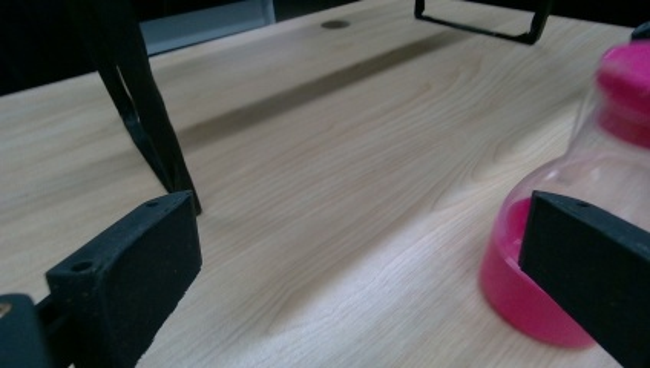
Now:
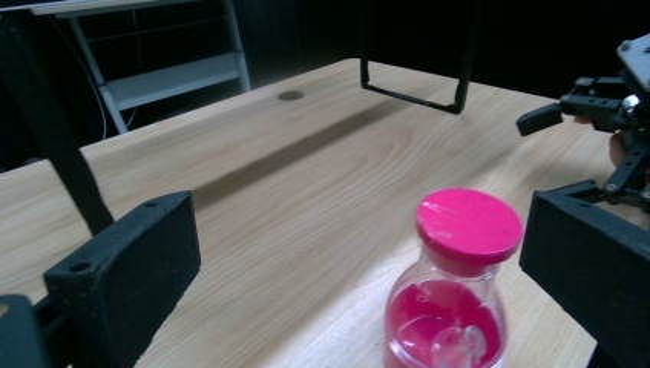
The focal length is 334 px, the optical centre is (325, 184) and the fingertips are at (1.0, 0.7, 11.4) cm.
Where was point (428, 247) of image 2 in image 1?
[629, 107]
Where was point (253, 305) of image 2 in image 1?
[316, 223]
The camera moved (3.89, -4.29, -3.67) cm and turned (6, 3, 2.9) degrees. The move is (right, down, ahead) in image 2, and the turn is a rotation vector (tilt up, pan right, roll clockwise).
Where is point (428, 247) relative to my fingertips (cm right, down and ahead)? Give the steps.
In image 1: (629, 107)
Lens distortion: small
Without the rotation = (629, 107) rotated by (-6, -3, -2.9) degrees = (590, 132)
Parallax in x = 590 - 428 = 162 px
Pixels from centre = 590 - 325 = 265 px
Depth = (focal length * move right - pixels from centre * move ahead) / parallax = (334 * 3.89 - 265 * (-3.67)) / 162 = (1299.26 - (-972.55)) / 162 = 2271.81 / 162 = 14.0 cm
Right of the camera = (x - centre x) * depth / focal length = (428 - 325) * 14.0 / 334 = 4.3 cm
Down from the camera = (y - centre y) * depth / focal length = (247 - 184) * 14.0 / 334 = 2.6 cm
From the fingertips = (right, down, depth) - fingertips = (4.3, 2.6, 14.0) - (1.0, 0.7, 11.4) = (3.3, 1.9, 2.6) cm
If I closed now, would that point be between the fingertips? no
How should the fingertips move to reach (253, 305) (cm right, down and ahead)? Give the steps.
In image 1: (316, 223)
Lens distortion: small
Without the rotation = (316, 223) rotated by (-6, -3, -2.9) degrees = (301, 260)
Parallax in x = 301 - 253 = 48 px
Pixels from centre = 301 - 325 = -24 px
Depth = (focal length * move right - pixels from centre * move ahead) / parallax = (334 * 3.89 - (-24) * (-3.67)) / 48 = (1299.26 - 88.08) / 48 = 1211.18 / 48 = 25.2 cm
Right of the camera = (x - centre x) * depth / focal length = (253 - 325) * 25.2 / 334 = -5.4 cm
Down from the camera = (y - centre y) * depth / focal length = (305 - 184) * 25.2 / 334 = 9.1 cm
From the fingertips = (right, down, depth) - fingertips = (-5.4, 9.1, 25.2) - (1.0, 0.7, 11.4) = (-6.4, 8.4, 13.8) cm
If I closed now, would that point be between the fingertips? no
